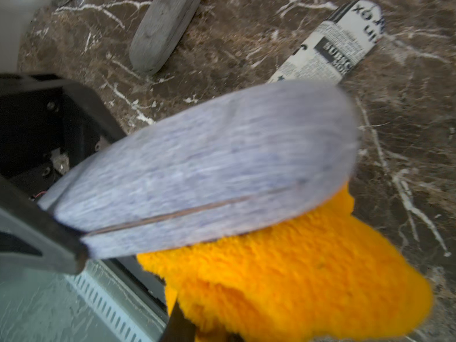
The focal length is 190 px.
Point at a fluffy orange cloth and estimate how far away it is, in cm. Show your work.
Pixel: (313, 276)
Opposite edges: (191, 320), (399, 252)
Apparent span = √((399 − 191)² + (320 − 252)²) = 219 px
True span ≈ 6.5 cm
Distance from the camera = focal length × true span / apparent span = 190 × 6.5 / 219 = 5.6 cm
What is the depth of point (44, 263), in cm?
7.8
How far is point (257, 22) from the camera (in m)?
0.280
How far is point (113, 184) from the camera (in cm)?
6.7
